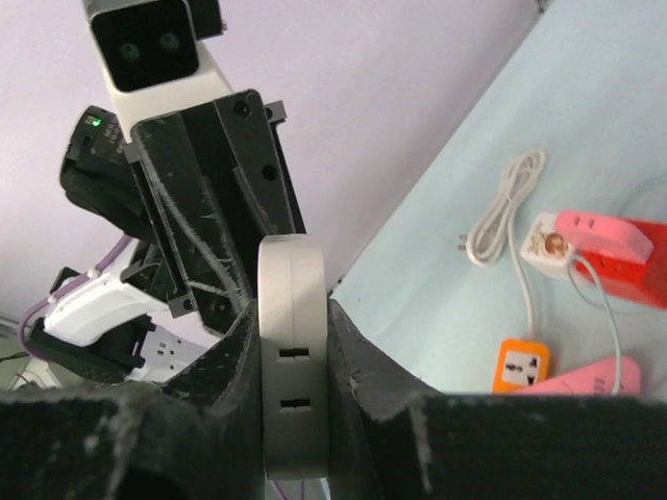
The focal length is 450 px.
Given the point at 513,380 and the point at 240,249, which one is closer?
the point at 240,249

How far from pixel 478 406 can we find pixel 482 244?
0.614 meters

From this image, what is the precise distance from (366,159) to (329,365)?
31.78 inches

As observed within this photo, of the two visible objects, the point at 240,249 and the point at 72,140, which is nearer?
the point at 240,249

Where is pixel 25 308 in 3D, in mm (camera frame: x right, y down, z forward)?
(-570, 109, 781)

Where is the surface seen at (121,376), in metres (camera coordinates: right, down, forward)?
(-0.243, 0.145, 0.493)

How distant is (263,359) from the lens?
8.9 centimetres

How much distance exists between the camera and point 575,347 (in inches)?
19.46

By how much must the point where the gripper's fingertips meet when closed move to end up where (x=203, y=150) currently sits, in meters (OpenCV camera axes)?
(-0.045, -0.061, 0.043)

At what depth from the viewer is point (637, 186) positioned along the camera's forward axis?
0.523 meters

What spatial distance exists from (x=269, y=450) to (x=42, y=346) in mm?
445

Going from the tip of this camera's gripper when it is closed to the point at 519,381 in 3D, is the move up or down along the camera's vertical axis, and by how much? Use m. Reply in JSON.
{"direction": "down", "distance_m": 0.121}

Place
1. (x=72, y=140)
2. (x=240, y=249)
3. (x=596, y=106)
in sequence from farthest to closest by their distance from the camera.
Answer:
(x=596, y=106) → (x=72, y=140) → (x=240, y=249)

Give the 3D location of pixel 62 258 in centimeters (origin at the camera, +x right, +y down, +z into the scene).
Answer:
(-48.7, 1.6, 76.4)

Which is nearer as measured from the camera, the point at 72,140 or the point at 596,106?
the point at 72,140

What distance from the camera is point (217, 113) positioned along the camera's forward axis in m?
0.195

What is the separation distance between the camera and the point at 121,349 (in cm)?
50.0

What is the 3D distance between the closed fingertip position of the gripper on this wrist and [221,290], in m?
0.068

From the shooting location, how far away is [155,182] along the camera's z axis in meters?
0.190

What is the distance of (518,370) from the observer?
0.492 m

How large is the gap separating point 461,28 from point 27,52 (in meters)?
0.717

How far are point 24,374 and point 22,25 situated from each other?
0.575m

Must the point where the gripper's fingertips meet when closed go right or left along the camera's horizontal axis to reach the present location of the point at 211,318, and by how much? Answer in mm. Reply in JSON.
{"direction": "left", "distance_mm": 48}

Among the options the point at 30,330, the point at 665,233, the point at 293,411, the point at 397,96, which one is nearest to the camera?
the point at 293,411

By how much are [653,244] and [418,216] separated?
42.6cm

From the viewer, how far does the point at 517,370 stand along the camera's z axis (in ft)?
1.614

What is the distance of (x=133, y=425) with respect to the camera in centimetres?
3.2
